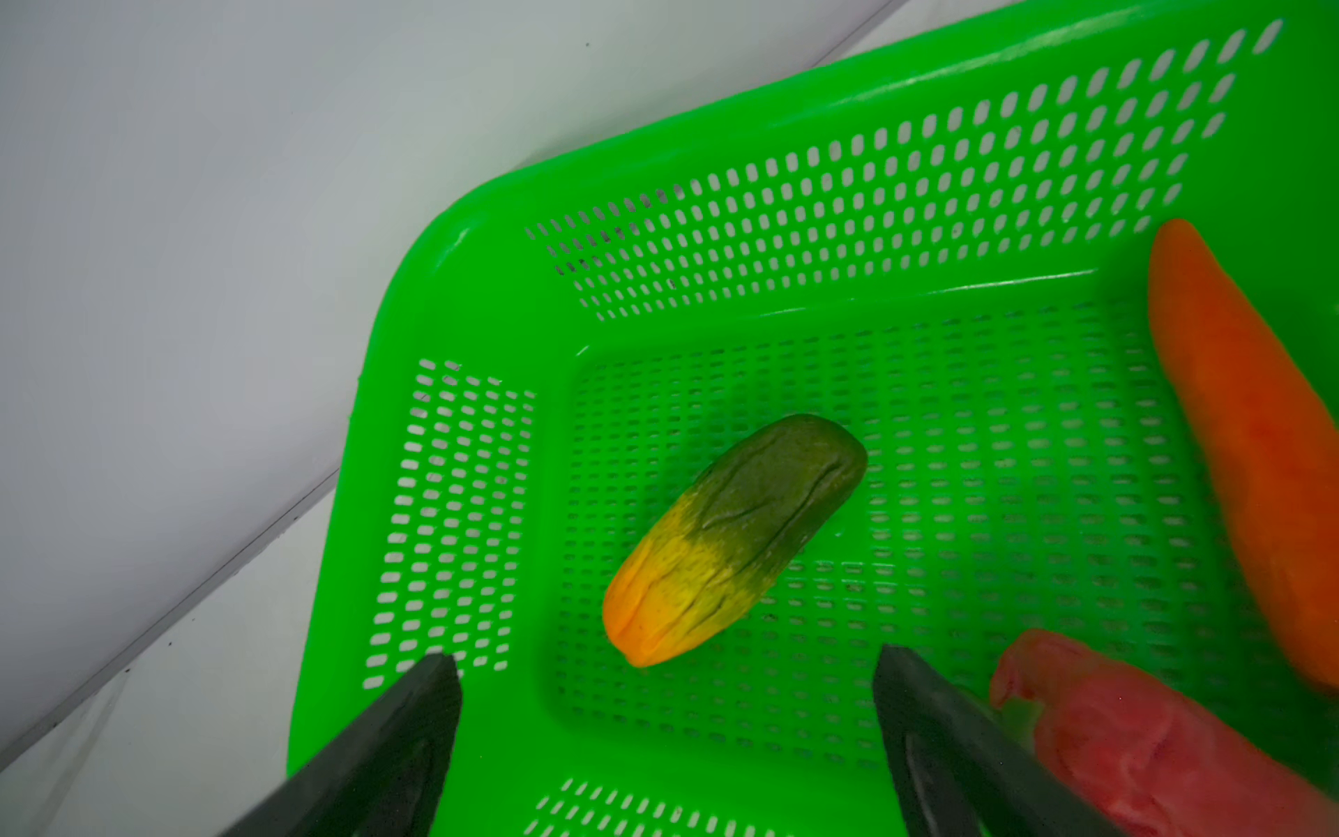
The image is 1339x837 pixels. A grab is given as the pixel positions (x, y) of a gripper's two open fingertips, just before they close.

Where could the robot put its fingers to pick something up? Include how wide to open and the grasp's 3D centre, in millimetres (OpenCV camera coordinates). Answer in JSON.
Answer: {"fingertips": [[683, 481], [796, 607]], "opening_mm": 71, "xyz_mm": [33, 56, 209]}

